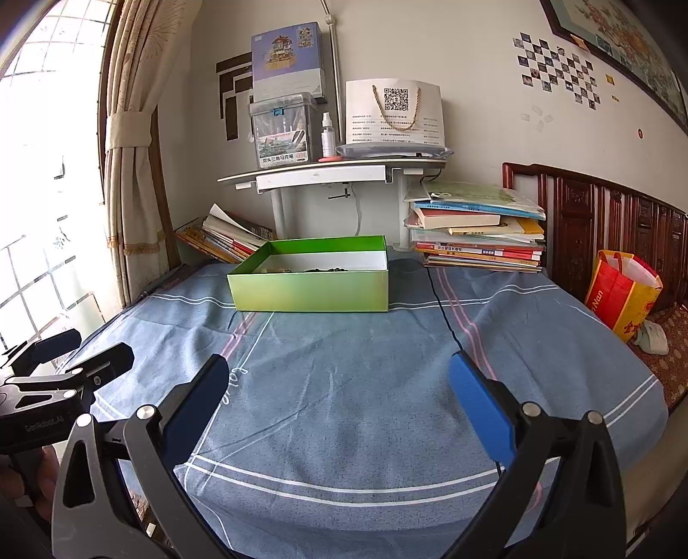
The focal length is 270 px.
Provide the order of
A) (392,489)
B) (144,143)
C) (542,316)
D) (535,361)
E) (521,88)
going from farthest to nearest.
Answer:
1. (521,88)
2. (144,143)
3. (542,316)
4. (535,361)
5. (392,489)

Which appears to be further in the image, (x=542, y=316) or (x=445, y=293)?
(x=445, y=293)

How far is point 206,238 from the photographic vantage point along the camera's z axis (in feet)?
2.223

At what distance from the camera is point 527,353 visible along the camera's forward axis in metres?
0.283

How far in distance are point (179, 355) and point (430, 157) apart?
0.551m

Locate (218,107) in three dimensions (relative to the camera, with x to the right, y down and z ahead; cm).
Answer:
(-38.6, -54.7, 64.8)

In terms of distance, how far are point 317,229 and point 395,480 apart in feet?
2.301

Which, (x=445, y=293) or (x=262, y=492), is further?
(x=445, y=293)

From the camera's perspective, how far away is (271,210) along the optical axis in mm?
777

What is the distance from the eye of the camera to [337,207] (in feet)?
2.474

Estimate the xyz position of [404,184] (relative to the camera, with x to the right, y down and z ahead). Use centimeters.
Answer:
(16.3, -24.0, 63.1)

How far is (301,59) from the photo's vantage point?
51.1 centimetres

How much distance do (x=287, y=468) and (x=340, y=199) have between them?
0.682m

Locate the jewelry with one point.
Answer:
(318, 270)

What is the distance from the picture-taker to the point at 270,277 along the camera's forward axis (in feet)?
1.377

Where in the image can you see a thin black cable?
[439, 301]

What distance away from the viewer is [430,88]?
1.606ft

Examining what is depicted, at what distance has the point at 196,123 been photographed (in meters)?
0.669

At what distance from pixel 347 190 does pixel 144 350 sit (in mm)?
606

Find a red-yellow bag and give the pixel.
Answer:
(624,293)
